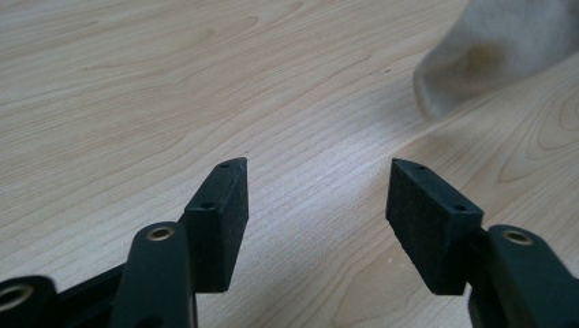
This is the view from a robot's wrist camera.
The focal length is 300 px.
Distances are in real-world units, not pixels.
Straight-line distance, point [257, 94] to point [23, 239]: 5.9 in.
Straight-line distance, point [51, 81] to point [387, 306]: 9.8 in.
Straight-line distance, point [496, 261] to point [348, 212]: 3.9 in.
From where the picture was taken, point [23, 239] is about 5.6 in away.
Between point [257, 94] and point [410, 194], the one that lies farther from the camera is point [257, 94].
Looking through the camera, point [496, 261] is about 2.3 in away.
